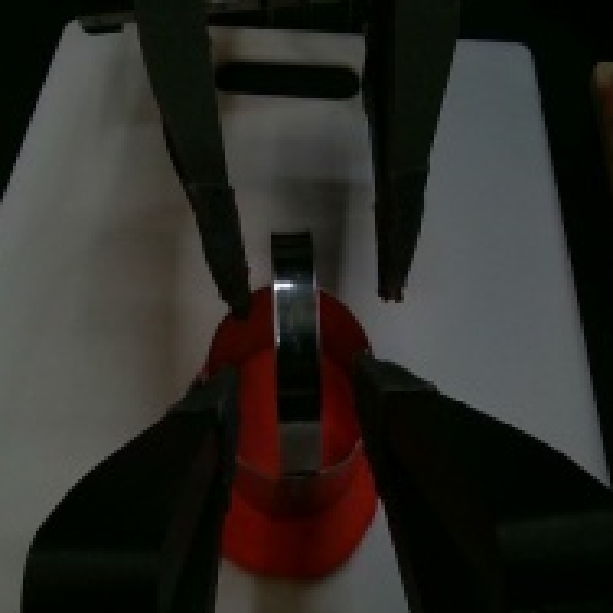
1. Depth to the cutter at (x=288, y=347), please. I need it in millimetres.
~144 mm
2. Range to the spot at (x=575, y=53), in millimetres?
~314 mm
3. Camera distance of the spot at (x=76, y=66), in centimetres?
~29.2 cm
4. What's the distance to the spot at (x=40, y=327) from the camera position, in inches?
~8.8 in
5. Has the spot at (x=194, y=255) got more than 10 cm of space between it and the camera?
yep
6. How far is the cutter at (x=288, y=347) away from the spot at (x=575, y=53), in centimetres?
~26.4 cm
